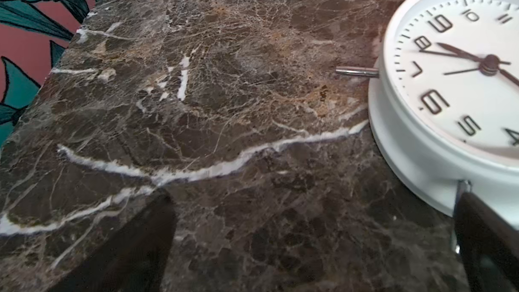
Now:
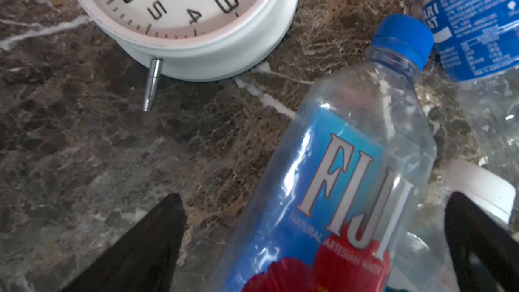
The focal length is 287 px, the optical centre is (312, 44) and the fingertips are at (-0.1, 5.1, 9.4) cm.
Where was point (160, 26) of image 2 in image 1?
[476, 144]
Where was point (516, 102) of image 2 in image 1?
out of view
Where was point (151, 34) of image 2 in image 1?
[475, 150]
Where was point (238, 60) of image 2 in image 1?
out of view
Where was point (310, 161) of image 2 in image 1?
out of view
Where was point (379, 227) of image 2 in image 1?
out of view
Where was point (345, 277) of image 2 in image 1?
out of view
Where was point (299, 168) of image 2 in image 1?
out of view
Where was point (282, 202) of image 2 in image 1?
out of view
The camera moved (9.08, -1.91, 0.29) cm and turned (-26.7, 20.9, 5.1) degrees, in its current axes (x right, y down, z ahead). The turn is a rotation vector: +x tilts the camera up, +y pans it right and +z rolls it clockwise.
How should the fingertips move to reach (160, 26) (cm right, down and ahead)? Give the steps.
Match in image 1: (476, 144)
Lens distortion: small
Corrected for the turn = (476, 144) rotated by (26.7, -20.9, -5.1) degrees = (353, -7)
Parallax in x = 353 - 160 = 193 px
Pixels from centre = 353 - 312 = 41 px
Depth = (focal length * move right - pixels from centre * move ahead) / parallax = (287 * 9.08 - 41 * 0.29) / 193 = (2605.96 - 11.89) / 193 = 2594.07 / 193 = 13.4 cm
Right of the camera = (x - centre x) * depth / focal length = (160 - 312) * 13.4 / 287 = -7.1 cm
Down from the camera = (y - centre y) * depth / focal length = (26 - 44) * 13.4 / 287 = -0.8 cm
From the fingertips = (right, down, depth) - fingertips = (-7.1, -0.8, 13.4) - (-0.1, 5.1, 9.4) = (-7.0, -5.9, 4.0) cm
Between the fingers? no
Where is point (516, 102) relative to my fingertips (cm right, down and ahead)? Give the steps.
Match in image 1: out of view, so can't triangulate
Depth ≈ 13.9 cm
Right of the camera ≈ 9.9 cm
Down from the camera ≈ 2.6 cm
From the fingertips = (right, down, depth) - fingertips = (9.9, 2.6, 13.9) - (-0.1, 5.1, 9.4) = (10.0, -2.5, 4.5) cm
Between the fingers? no
